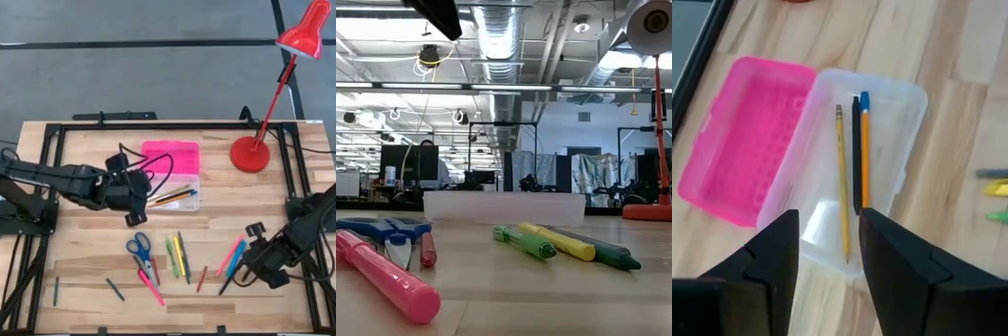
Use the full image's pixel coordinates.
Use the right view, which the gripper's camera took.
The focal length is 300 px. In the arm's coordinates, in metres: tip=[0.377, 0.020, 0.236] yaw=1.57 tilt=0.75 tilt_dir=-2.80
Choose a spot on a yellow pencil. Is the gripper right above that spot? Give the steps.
Yellow pencil: pixel (842, 177)
Spot straight below the gripper: (880, 260)
Offset right in the image ≈ -0.034 m
Offset up in the image ≈ 0.093 m
Image right, in the arm's axes = (cos(yaw), sin(yaw)) = (cos(1.57), sin(1.57)) = (0.001, 1.000)
Image up, in the arm's axes = (-sin(yaw), cos(yaw)) = (-1.000, 0.001)
Move = offset right × image right + offset up × image up = -0.034 × (0.001, 1.000) + 0.093 × (-1.000, 0.001) = (-0.093, -0.034) m
New position = tip + move = (0.377, 0.020) + (-0.093, -0.034) = (0.284, -0.014) m
Distance to move = √((-0.093)² + (-0.034)²) = 0.099 m
Lined up (within 0.02 m)? 0.099 ≥ 0.02, so no
